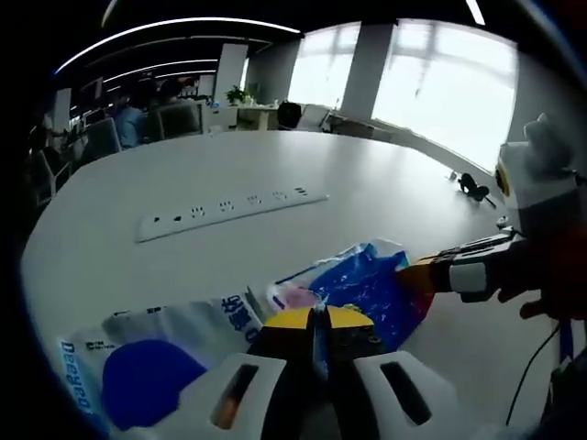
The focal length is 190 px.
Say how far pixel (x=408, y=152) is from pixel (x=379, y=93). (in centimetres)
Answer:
164.5
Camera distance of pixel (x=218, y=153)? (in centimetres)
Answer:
43.1
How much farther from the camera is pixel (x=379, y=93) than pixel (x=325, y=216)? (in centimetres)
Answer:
181.8
